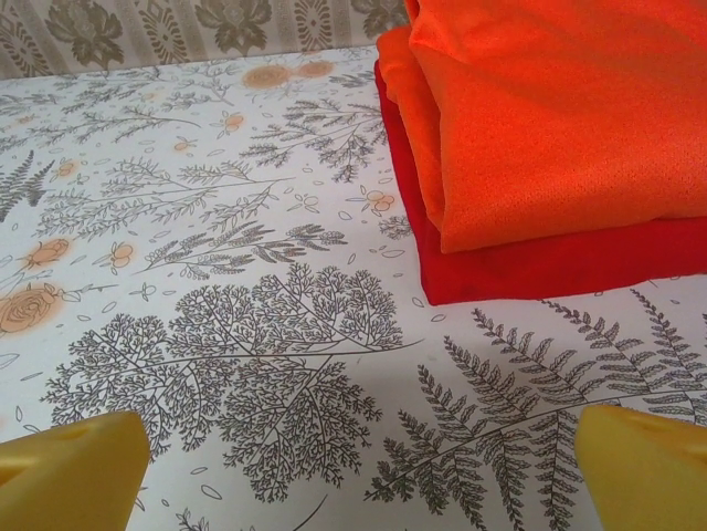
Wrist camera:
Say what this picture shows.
Folded orange and red fabric lies on a white surface printed with ferns and flowers, with yellow gripper fingers at the lower corners.
How far is pixel (688, 354) from where the picture was taken?
17.2 cm
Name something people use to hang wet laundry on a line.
Clothes pegs.
Please compare the red shirt @ (530, 266) and the orange shirt @ (576, 123) and say which is nearer to the camera.
The orange shirt
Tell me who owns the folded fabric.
The photo can't tell that.
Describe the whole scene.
A white surface covered in dark leafy sprigs, ferns and a few peach-coloured flowers fills most of the view. A folded bright orange fabric rests on a red one at the upper right, and a beige patterned material runs along the back. Two yellow gripper fingers poke in from the bottom corners.
camera to pixel (370, 225) distance pls
23.3 cm
